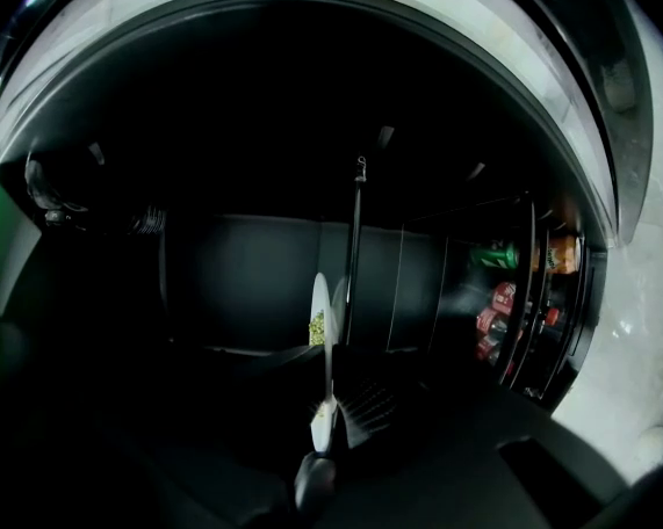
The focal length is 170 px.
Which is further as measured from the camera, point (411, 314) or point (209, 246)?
point (411, 314)

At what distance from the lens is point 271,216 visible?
12.02 inches

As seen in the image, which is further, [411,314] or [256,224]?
[411,314]

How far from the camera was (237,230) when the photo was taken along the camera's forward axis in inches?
11.75

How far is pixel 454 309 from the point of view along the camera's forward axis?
0.382 m

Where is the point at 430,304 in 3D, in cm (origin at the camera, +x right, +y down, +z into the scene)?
(23.1, 9.4, 37.8)

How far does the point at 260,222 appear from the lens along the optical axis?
305 mm

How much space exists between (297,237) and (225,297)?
0.185m

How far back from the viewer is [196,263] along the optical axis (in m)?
0.294

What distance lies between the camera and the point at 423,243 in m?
0.353

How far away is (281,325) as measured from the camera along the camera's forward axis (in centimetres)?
33.0

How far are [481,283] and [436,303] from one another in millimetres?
121

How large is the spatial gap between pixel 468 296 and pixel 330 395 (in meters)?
0.444

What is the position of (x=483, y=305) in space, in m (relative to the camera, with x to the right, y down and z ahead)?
(0.355, 0.098, 0.334)

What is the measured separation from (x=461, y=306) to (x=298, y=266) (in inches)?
15.98

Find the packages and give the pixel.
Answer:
[495,316]

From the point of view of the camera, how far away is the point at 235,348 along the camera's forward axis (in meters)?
0.323
